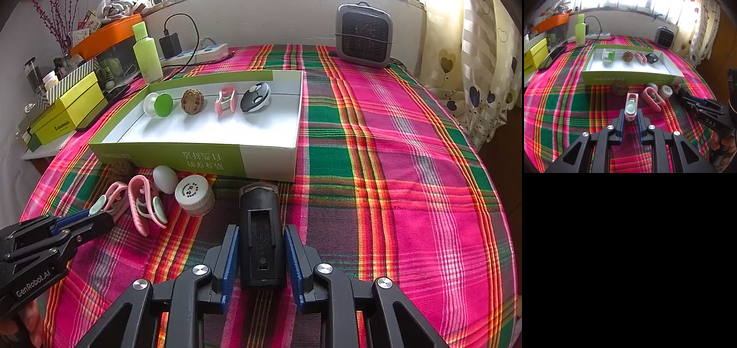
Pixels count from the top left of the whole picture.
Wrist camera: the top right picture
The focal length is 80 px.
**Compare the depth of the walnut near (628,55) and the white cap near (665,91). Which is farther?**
The walnut is the farther one.

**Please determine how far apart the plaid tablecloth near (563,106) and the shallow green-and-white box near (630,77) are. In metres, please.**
Best guess: 0.141 metres.

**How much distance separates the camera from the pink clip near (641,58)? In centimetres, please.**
I'd estimate 23.4 centimetres.

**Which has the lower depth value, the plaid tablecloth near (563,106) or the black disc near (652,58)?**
That's the plaid tablecloth.

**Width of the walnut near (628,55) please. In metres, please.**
My estimate is 0.028 metres.

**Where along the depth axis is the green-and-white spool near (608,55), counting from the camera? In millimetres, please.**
It's about 205 millimetres away.

